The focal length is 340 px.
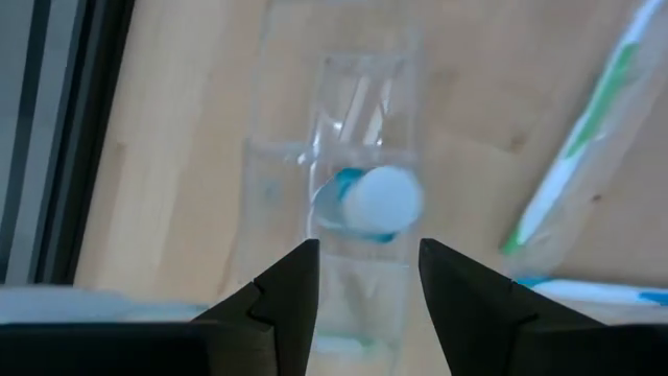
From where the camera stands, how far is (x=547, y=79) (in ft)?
0.560

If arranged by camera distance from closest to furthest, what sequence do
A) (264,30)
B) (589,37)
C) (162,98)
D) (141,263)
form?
(589,37), (264,30), (162,98), (141,263)

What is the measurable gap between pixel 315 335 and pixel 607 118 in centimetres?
20.8

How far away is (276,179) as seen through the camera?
0.690 ft

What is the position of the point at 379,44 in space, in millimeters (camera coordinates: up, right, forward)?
(80, 23, 185)

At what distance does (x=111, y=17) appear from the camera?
0.204 meters

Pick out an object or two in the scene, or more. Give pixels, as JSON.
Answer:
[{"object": "white cap", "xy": [372, 198]}]

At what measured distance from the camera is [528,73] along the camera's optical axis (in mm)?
172

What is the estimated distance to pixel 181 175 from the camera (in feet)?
0.735

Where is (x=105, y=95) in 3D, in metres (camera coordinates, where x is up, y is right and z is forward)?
(0.064, -0.154, 0.223)

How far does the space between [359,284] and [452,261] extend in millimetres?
132

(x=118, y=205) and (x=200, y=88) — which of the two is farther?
(x=118, y=205)

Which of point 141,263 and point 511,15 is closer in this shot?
point 511,15

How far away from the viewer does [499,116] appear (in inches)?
7.02

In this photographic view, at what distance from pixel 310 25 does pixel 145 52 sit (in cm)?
11.0

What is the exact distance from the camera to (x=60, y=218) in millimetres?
236

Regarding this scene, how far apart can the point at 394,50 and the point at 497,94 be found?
0.060m

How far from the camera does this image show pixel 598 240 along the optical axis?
0.179 meters
